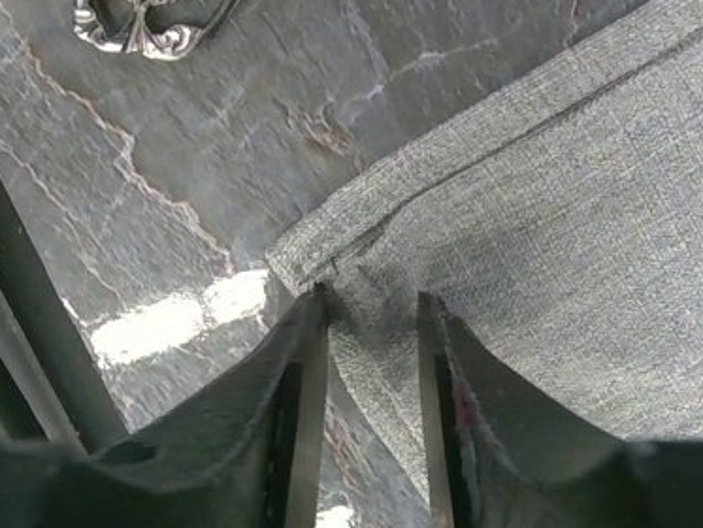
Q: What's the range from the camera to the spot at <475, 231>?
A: About 5.9 inches.
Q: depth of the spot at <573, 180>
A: About 5.7 inches.
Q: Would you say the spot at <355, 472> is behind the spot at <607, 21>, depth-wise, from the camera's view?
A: Yes.
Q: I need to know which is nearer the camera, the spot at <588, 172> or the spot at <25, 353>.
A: The spot at <588, 172>.
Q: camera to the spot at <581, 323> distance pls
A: About 6.1 inches.
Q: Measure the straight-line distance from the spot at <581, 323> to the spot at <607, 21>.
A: About 2.4 inches.
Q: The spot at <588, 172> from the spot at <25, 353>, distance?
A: About 5.1 inches.
